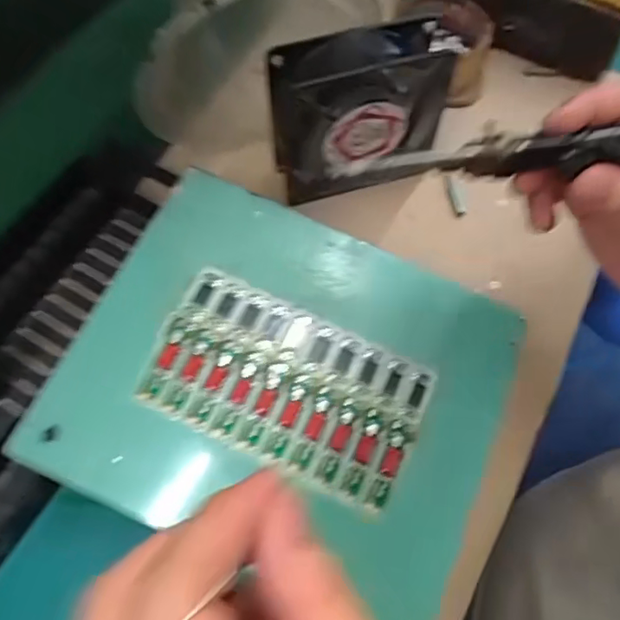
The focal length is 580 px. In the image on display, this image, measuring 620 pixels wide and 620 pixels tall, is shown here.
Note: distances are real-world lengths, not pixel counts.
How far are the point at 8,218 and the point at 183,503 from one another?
0.872ft

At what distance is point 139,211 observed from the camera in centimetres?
44.1

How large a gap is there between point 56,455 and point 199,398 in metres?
0.09

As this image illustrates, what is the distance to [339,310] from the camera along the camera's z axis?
0.38 metres

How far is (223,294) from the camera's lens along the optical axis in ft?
1.23

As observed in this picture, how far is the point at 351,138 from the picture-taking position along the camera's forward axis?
40.8 centimetres

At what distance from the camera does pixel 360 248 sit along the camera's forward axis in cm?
39.5

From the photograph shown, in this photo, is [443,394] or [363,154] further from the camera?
[363,154]

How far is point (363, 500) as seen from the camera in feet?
1.12

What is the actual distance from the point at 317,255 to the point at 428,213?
0.11 m

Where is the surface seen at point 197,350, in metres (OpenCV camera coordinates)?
(-0.070, 0.025, 0.360)

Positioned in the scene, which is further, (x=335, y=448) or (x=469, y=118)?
(x=469, y=118)

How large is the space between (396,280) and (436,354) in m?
0.06

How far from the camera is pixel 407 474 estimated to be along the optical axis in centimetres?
34.7

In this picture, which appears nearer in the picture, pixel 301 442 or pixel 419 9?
pixel 301 442

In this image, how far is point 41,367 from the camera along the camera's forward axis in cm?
39.5

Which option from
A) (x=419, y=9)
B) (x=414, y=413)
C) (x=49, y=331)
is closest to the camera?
(x=414, y=413)

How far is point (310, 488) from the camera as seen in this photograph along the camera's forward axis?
0.34m

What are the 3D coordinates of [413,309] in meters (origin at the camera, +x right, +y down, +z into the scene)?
(0.069, 0.000, 0.385)

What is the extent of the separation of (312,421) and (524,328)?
15.7 centimetres

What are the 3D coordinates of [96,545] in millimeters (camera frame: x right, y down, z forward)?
(-120, 132, 325)

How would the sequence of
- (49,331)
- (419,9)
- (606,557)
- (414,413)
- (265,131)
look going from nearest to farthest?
(606,557), (414,413), (49,331), (265,131), (419,9)

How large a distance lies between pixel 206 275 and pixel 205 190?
6.2cm
